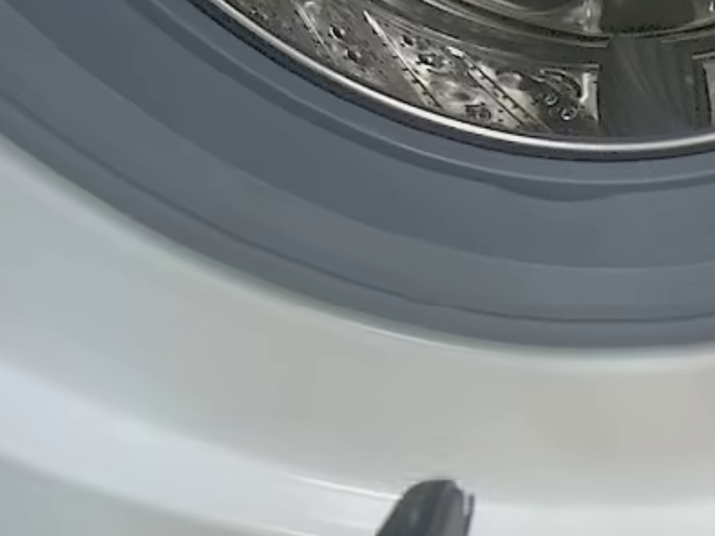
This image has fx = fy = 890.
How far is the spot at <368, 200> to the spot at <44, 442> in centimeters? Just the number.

11.7

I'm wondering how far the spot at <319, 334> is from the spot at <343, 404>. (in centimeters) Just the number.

2.7

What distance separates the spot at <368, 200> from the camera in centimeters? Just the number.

26.9

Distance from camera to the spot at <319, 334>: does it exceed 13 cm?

yes

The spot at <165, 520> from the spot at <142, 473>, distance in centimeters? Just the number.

1.6

